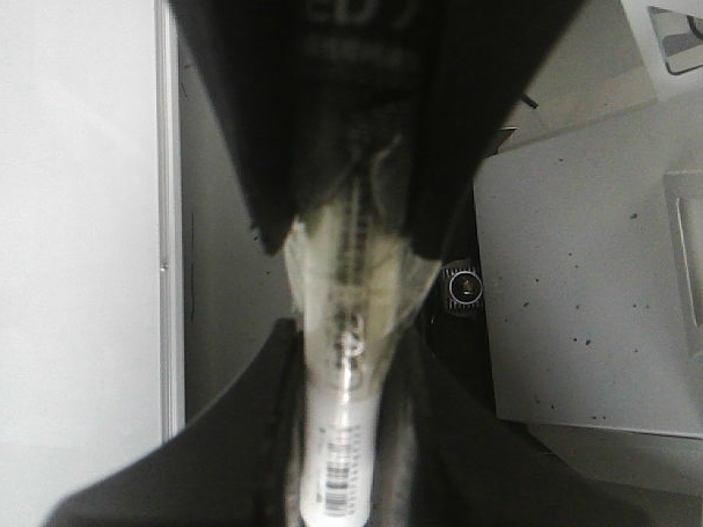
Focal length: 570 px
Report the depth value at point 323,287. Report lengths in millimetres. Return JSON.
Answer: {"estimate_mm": 91}
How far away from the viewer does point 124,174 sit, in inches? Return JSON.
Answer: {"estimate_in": 13.7}
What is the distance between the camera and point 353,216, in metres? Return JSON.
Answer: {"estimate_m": 0.080}
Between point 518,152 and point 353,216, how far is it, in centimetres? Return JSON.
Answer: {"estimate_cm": 70.0}
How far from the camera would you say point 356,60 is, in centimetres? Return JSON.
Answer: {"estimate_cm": 6.3}
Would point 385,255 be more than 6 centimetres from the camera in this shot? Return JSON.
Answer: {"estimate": true}
